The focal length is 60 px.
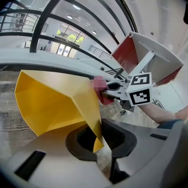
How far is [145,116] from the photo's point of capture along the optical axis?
103.2 centimetres

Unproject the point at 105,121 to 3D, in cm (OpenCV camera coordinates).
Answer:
(2.0, 4.7, 9.0)

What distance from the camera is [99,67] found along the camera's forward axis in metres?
2.66

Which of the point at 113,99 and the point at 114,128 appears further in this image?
the point at 113,99

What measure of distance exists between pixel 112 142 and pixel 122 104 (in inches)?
6.57

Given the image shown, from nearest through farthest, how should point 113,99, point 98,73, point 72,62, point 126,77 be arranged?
point 126,77
point 113,99
point 72,62
point 98,73

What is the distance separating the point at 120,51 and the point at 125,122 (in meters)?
0.82

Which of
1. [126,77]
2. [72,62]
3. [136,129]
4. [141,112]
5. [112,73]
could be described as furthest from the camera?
[112,73]

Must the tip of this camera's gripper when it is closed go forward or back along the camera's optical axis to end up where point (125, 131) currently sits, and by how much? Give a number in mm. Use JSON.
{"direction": "back", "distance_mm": 62}

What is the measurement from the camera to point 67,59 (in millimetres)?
511

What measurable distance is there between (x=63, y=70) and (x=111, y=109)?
1.886ft

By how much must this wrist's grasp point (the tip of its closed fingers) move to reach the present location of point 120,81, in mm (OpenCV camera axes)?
(90, -103, 100)

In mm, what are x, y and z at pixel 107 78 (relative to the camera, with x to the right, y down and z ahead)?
(229, -264, 890)

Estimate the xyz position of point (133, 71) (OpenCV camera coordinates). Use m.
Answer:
(0.402, -0.239, 0.467)

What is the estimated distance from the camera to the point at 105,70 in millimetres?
2956

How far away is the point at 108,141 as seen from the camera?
0.07 metres

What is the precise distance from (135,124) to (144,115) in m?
0.93

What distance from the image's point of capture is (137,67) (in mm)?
428

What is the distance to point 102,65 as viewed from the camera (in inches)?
102.93

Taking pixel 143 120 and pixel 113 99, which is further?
pixel 143 120

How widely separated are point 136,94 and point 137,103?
0.119ft

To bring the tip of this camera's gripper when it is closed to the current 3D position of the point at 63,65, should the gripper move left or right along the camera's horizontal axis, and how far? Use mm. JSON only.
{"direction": "left", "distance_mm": 277}

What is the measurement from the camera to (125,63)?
0.74 meters

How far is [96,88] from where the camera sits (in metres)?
0.20

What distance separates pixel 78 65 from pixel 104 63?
39.8cm

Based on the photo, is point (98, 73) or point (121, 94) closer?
point (121, 94)

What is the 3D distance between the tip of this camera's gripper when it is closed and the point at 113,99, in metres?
0.11
